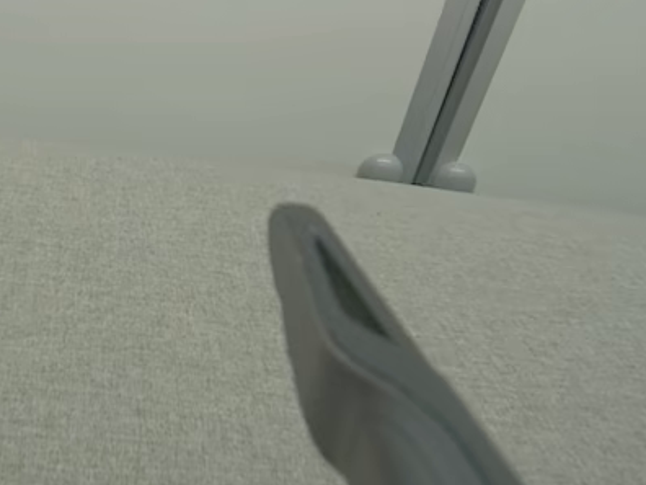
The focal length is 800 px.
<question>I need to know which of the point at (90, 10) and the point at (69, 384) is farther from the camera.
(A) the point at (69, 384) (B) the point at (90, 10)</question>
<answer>B</answer>
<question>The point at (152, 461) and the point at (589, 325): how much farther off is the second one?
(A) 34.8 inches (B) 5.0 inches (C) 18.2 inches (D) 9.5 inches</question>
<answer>B</answer>
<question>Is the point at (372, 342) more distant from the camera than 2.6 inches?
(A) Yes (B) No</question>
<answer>A</answer>
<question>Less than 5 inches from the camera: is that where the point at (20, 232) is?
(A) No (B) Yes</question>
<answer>A</answer>
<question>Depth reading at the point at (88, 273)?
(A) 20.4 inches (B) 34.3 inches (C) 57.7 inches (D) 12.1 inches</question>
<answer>D</answer>
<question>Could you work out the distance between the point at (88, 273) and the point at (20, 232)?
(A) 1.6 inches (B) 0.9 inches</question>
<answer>A</answer>
